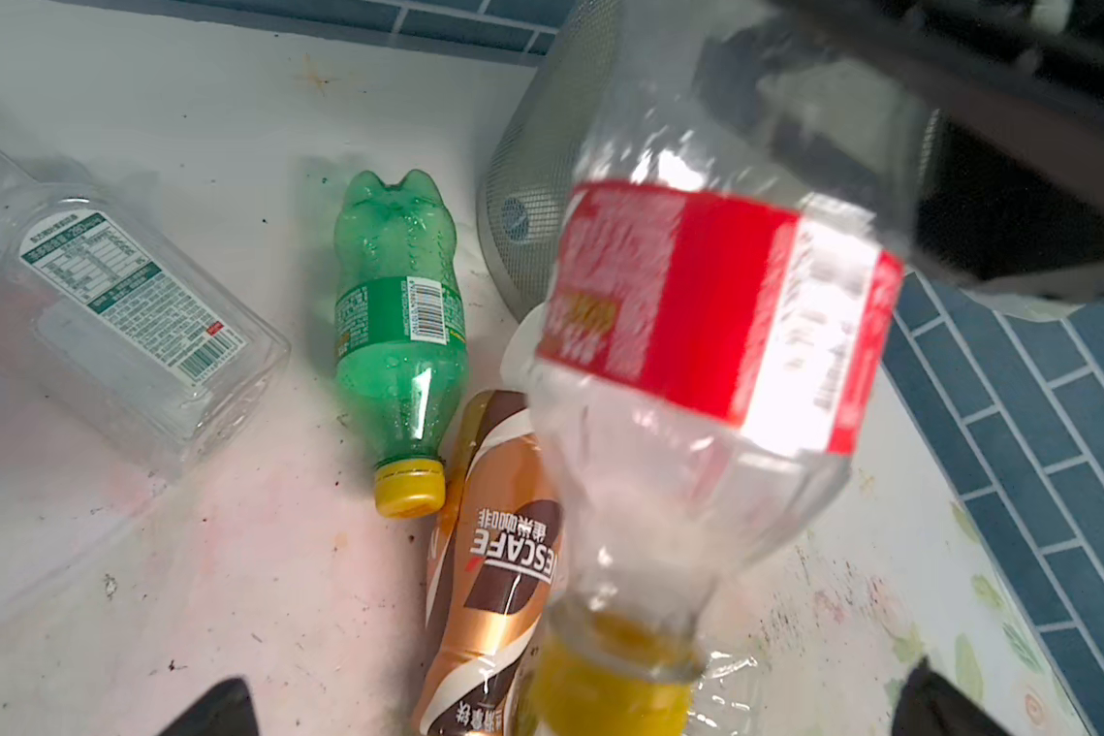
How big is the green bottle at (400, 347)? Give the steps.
Actual size ≈ 15.5 cm
Endpoints: (397, 183), (405, 517)
Size in the image = sqrt((405 - 397)^2 + (517 - 183)^2) = 334 px
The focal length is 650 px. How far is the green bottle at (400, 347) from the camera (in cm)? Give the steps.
Depth = focal length * actual size / size in the image = 650 * 15.5 / 334 = 30.2 cm
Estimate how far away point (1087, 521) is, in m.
0.585
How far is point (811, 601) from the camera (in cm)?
44.0
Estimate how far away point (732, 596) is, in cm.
40.4
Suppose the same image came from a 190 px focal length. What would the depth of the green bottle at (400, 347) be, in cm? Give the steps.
Depth = focal length * actual size / size in the image = 190 * 15.5 / 334 = 8.8 cm
